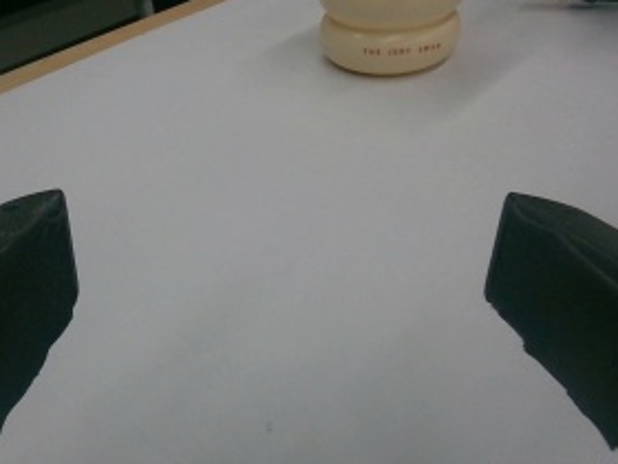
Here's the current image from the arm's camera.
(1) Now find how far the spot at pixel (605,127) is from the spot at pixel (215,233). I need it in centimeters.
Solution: ~23.5 centimeters
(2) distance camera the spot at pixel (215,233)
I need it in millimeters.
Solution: ~241 millimeters
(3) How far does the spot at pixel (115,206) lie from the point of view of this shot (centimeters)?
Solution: ~26.0 centimeters
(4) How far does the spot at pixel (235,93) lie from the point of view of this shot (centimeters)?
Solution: ~35.6 centimeters
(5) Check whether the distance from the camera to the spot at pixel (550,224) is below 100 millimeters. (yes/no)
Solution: Yes
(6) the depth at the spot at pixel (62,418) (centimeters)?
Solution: ~16.6 centimeters
